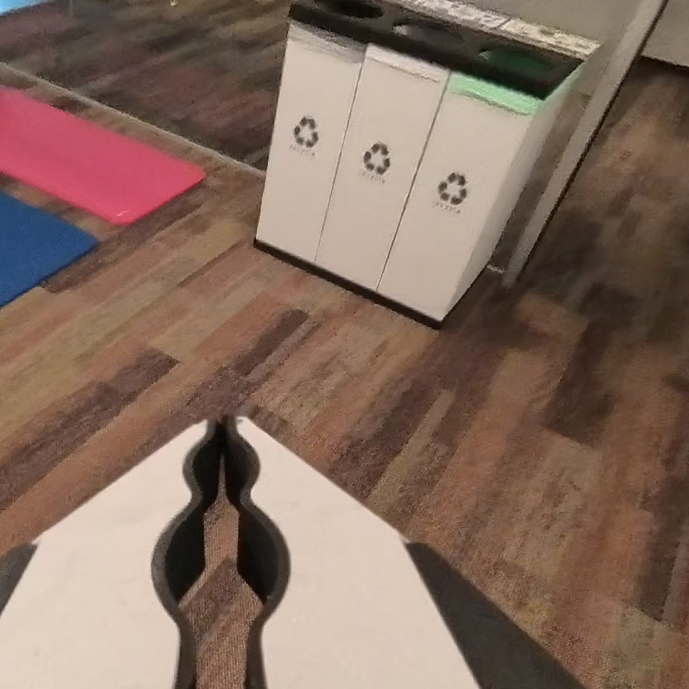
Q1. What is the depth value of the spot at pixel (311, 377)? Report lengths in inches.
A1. Its depth is about 79.0 inches.

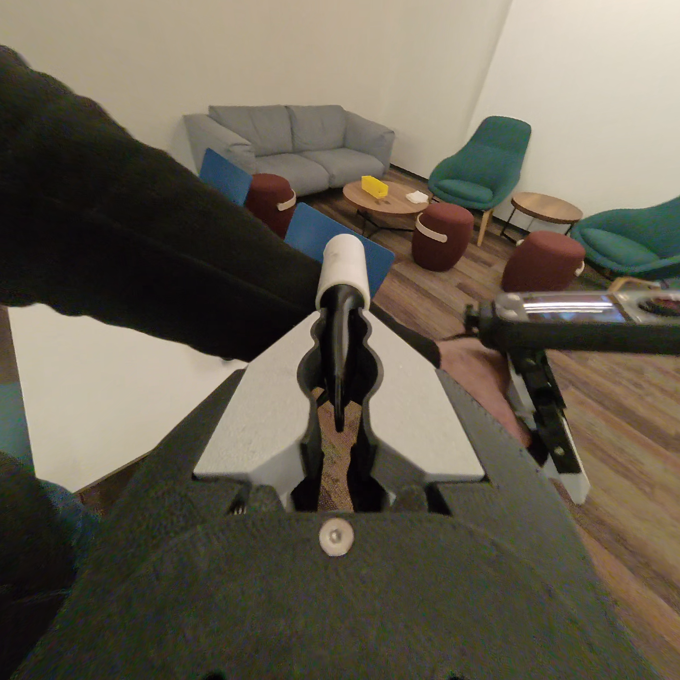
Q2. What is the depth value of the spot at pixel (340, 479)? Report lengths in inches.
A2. Its depth is about 48.3 inches.

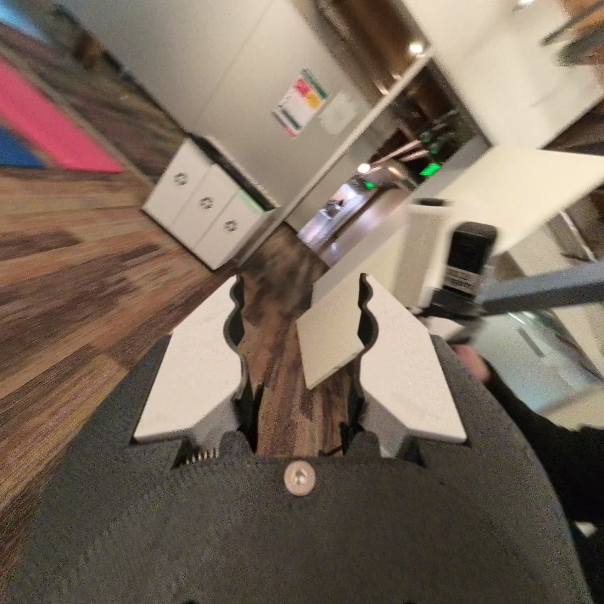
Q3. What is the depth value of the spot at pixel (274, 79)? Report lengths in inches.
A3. Its depth is about 82.8 inches.

